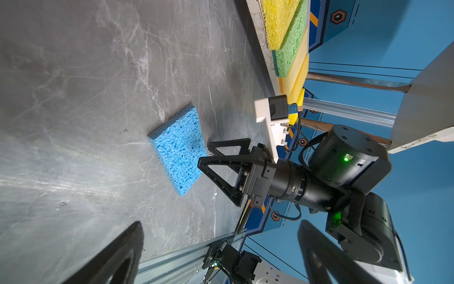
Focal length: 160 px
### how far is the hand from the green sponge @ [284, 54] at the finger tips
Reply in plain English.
The gap from the gripper tips to the green sponge @ [284, 54] is around 10.5 inches.

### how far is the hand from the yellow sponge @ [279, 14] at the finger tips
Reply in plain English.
The gap from the gripper tips to the yellow sponge @ [279, 14] is around 9.6 inches.

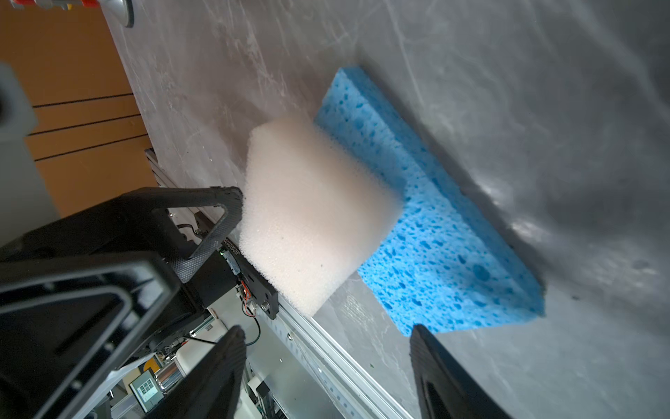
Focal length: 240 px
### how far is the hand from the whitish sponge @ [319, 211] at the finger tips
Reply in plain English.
The gap from the gripper tips to the whitish sponge @ [319, 211] is around 1.9 inches.

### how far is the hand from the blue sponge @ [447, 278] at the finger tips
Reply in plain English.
The gap from the gripper tips to the blue sponge @ [447, 278] is around 2.3 inches.

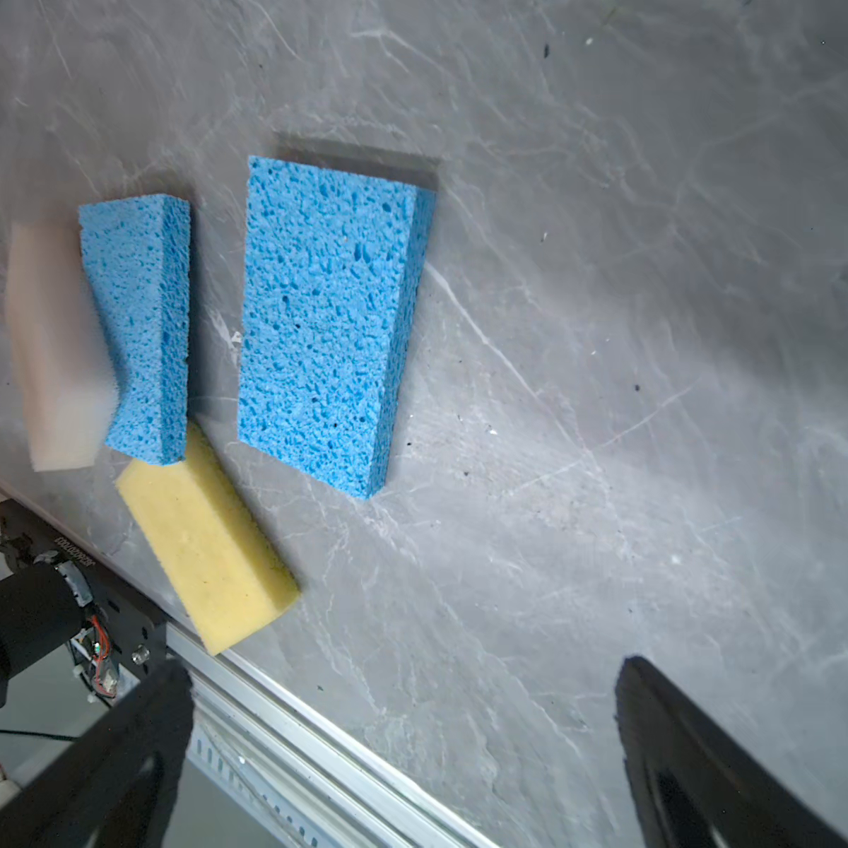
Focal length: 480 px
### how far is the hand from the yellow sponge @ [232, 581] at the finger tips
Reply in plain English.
The gap from the gripper tips to the yellow sponge @ [232, 581] is around 7.5 inches.

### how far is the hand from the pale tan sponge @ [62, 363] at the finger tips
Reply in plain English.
The gap from the gripper tips to the pale tan sponge @ [62, 363] is around 8.6 inches.

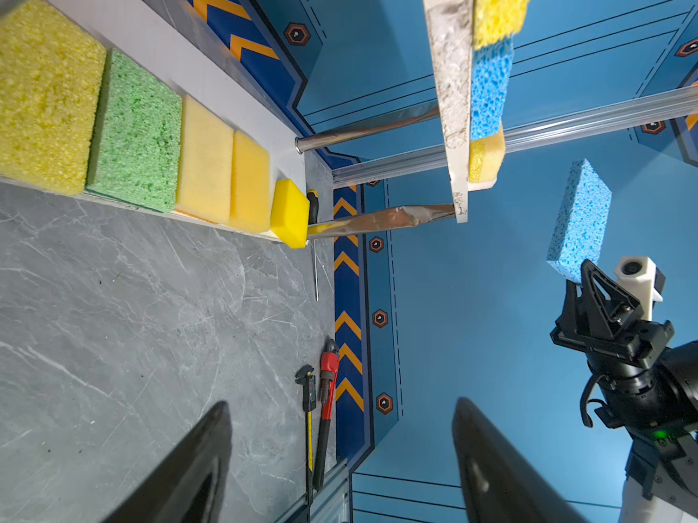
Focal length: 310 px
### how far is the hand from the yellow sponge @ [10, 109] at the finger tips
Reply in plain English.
The gap from the gripper tips to the yellow sponge @ [10, 109] is around 10.4 inches.

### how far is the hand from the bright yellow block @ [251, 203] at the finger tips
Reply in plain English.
The gap from the gripper tips to the bright yellow block @ [251, 203] is around 13.3 inches.

